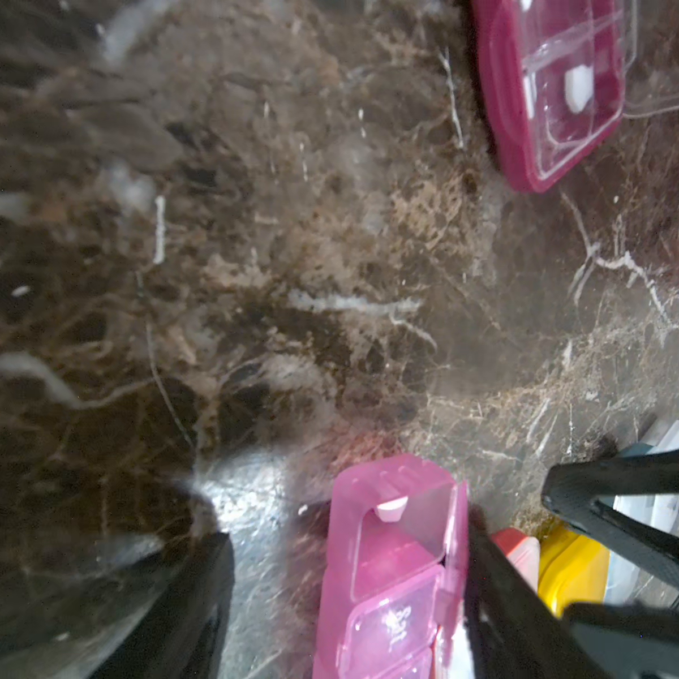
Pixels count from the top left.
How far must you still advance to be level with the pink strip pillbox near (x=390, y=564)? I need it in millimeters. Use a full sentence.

The along-axis distance from the fingertips to the pink strip pillbox near (x=390, y=564) works out to 7mm.

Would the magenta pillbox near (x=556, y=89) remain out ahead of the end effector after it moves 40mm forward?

Yes

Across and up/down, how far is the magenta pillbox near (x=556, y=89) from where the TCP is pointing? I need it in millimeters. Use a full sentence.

For a straight-on approach to the magenta pillbox near (x=556, y=89), shift the end effector 74mm to the right and 101mm up.

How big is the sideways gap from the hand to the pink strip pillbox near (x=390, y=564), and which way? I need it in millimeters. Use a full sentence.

The arm's lateral step to align the jaws with the pink strip pillbox near (x=390, y=564) is 12mm to the right.

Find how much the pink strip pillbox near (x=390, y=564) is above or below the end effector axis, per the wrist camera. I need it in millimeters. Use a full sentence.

The TCP, moving up or down in the tool frame to center on the pink strip pillbox near (x=390, y=564), needs to go 13mm down.

